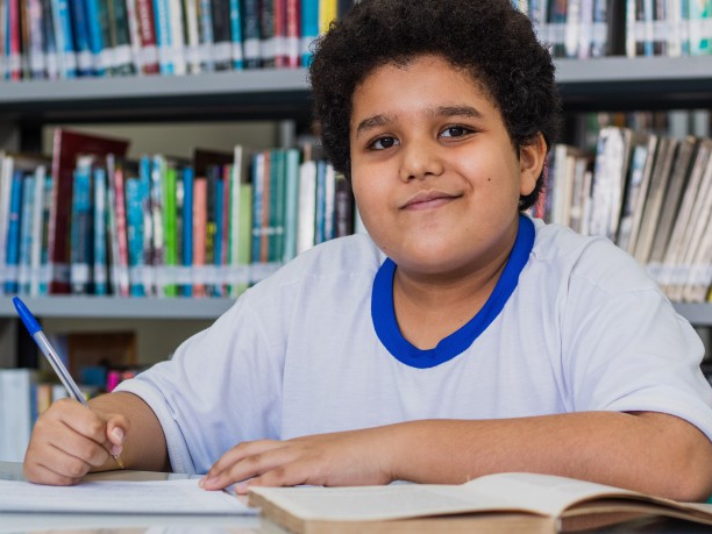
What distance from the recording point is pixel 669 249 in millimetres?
1933

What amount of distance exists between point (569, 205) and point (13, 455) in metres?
1.19

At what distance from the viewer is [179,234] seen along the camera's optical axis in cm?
221

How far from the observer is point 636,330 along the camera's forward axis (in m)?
1.20

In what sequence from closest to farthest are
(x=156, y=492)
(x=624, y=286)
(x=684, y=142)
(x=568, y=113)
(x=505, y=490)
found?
(x=505, y=490), (x=156, y=492), (x=624, y=286), (x=684, y=142), (x=568, y=113)

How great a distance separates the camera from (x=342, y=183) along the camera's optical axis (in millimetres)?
2112

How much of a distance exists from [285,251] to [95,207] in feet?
1.30

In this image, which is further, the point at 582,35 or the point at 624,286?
the point at 582,35

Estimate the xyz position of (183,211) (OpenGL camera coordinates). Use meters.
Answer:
(-0.32, 0.10, -2.21)

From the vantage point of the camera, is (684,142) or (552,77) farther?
(684,142)

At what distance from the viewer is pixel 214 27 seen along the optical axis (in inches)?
86.6

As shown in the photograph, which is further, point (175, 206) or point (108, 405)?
point (175, 206)

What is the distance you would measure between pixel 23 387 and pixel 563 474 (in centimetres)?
157

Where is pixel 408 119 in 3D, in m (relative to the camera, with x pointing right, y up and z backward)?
(0.06, 0.17, -1.35)

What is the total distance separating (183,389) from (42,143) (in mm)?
1578

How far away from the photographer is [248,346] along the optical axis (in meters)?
1.50

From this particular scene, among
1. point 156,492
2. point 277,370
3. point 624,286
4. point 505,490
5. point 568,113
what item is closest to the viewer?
point 505,490

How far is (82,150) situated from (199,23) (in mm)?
356

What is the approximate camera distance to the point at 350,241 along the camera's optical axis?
5.22ft

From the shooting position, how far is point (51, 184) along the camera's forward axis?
2297 mm

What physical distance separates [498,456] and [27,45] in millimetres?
1626

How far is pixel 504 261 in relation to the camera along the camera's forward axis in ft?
4.73

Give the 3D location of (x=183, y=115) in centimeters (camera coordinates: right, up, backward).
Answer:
(-38, 34, -269)
